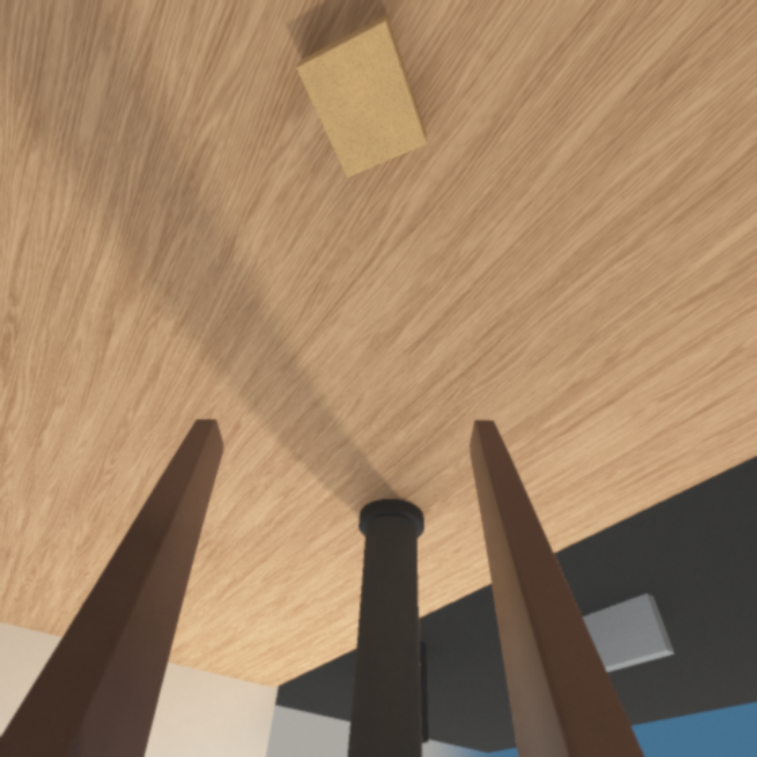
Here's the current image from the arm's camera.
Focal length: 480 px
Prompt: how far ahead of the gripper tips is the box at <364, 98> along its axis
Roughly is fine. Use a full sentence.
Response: The box lies ahead of the gripper tips, along the gripper axis, by 244 millimetres.

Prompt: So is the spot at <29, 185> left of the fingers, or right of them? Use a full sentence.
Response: In the photo, the spot at <29, 185> is found to the left of the gripper.

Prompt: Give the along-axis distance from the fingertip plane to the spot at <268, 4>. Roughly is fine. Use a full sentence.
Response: Depth-wise, along the approach, the spot at <268, 4> lies in front of the fingers by 271 millimetres.

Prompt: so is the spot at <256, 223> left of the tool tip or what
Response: Yep

